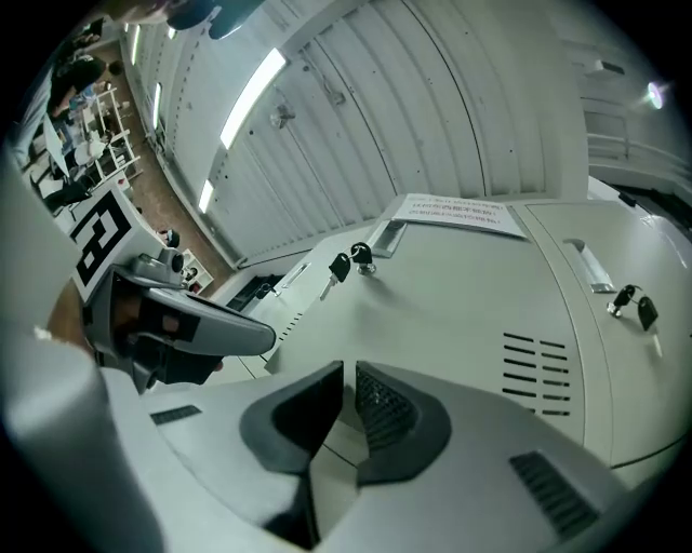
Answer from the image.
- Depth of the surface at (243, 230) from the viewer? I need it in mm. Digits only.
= 3034
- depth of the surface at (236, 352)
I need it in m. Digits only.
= 0.106
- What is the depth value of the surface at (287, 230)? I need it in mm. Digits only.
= 2407
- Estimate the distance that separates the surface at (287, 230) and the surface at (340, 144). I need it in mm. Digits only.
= 1546
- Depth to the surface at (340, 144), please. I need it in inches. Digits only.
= 48.1
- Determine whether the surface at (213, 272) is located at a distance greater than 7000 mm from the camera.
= No
